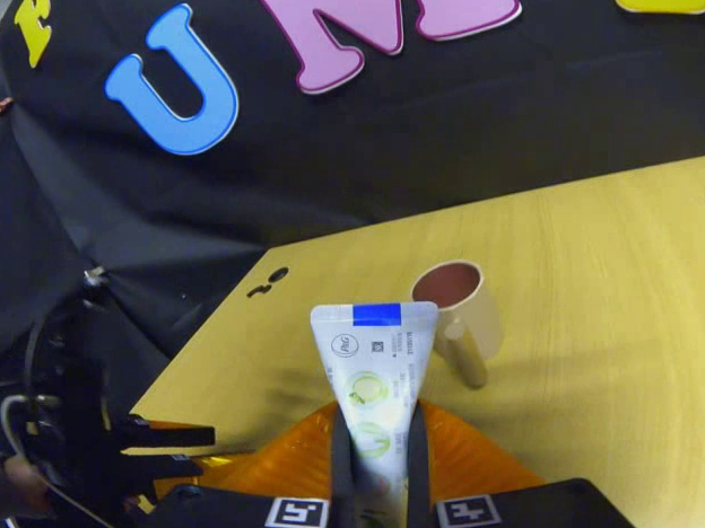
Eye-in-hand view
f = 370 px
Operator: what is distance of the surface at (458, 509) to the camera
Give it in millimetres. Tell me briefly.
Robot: That's 64 millimeters.
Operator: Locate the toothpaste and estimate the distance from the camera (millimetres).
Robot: (374, 396), 116 millimeters
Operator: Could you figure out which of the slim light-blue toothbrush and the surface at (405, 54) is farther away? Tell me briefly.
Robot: I can't see the slim light-blue toothbrush here.
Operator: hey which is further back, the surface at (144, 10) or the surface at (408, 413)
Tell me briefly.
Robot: The more distant is the surface at (144, 10).
